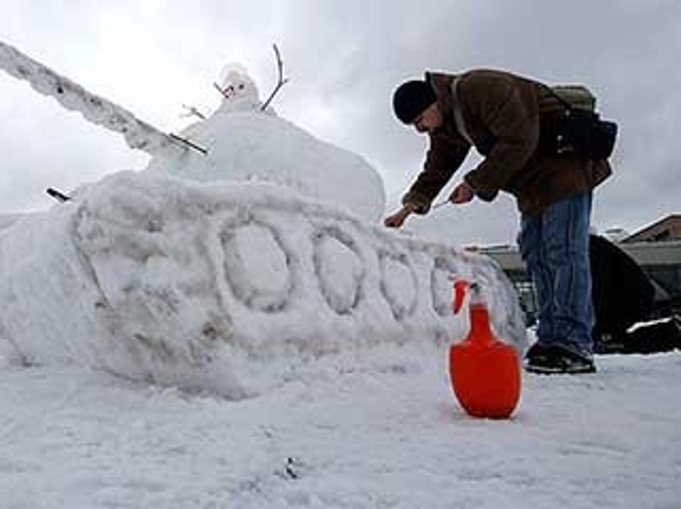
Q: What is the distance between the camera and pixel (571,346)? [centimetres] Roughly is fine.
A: Around 350 centimetres
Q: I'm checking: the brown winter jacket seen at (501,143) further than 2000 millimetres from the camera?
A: Yep
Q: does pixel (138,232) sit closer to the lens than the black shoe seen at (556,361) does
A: Yep
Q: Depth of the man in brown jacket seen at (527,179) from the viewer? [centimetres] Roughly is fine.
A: Around 364 centimetres
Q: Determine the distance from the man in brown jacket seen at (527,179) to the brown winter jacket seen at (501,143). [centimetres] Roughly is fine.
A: Around 30 centimetres
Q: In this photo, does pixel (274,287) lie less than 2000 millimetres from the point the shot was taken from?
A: Nope
